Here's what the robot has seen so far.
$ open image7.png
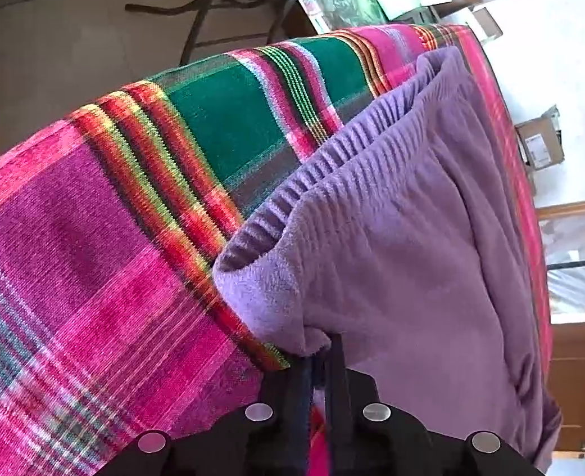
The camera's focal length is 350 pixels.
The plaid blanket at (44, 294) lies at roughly 71 mm from the camera.
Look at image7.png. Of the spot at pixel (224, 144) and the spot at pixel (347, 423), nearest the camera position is the spot at pixel (347, 423).
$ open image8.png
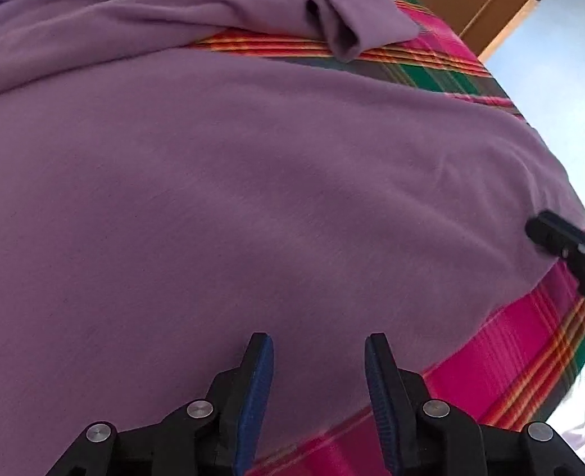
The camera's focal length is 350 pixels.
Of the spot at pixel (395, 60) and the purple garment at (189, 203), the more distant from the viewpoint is the spot at pixel (395, 60).
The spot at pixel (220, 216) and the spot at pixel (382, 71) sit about 195 mm from each other.
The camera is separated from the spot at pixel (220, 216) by 140 mm.
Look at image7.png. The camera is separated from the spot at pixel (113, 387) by 80 mm.
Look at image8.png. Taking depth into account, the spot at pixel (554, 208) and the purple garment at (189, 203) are 306 mm apart.
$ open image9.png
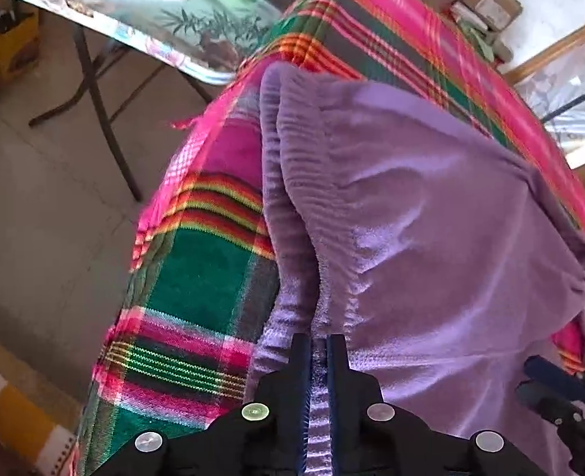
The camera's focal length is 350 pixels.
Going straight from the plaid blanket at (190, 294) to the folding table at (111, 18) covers 345 mm.
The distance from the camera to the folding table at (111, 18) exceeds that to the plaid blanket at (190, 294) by 154 mm.
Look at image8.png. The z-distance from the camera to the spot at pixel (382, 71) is 250 mm.
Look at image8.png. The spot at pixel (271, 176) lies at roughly 158 mm from the camera.
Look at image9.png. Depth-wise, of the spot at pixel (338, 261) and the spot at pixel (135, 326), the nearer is the spot at pixel (135, 326).
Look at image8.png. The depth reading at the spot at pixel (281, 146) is 168 mm.
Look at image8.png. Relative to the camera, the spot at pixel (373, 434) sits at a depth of 120 mm.
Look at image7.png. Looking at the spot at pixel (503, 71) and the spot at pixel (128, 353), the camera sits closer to the spot at pixel (128, 353).
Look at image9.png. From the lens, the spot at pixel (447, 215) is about 208 mm away.
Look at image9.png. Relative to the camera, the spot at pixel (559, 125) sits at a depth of 1413 mm.
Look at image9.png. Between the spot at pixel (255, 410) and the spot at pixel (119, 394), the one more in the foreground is the spot at pixel (255, 410).
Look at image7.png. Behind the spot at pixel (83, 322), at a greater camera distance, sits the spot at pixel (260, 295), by 26 mm.
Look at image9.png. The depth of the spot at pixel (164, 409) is 113 mm.
